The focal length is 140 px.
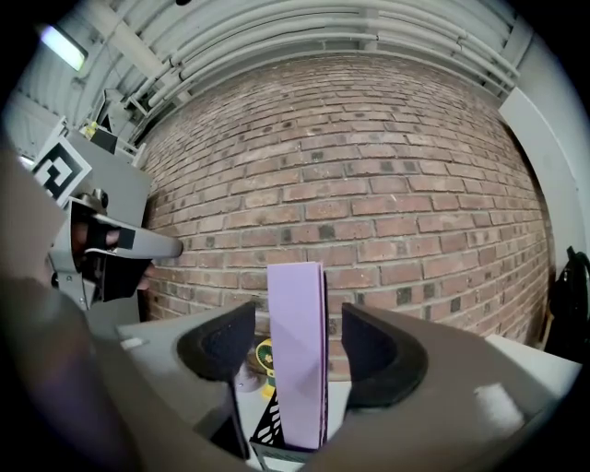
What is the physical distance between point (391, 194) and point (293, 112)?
484 millimetres

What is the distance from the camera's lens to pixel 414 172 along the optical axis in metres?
0.317

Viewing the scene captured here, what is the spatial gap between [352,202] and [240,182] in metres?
0.356

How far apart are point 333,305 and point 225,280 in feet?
1.013

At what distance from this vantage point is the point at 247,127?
0.485m

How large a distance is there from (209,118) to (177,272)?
2.745 ft

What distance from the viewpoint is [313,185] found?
37.2 cm

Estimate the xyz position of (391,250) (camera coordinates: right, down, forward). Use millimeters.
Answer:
(238, 38, 301)

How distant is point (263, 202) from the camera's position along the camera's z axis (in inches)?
15.59

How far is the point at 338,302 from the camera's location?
1.003 ft

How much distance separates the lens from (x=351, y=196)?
0.347 meters

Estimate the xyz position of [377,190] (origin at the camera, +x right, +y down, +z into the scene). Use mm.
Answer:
(223, -120, 333)

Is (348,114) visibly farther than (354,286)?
Yes

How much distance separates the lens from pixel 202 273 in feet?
1.319

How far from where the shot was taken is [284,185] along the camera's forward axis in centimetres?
39.2

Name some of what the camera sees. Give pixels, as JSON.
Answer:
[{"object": "purple folder", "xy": [300, 350]}, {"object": "black mesh file holder", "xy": [266, 435]}]

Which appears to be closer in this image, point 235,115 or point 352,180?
point 352,180

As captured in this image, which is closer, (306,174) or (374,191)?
(374,191)
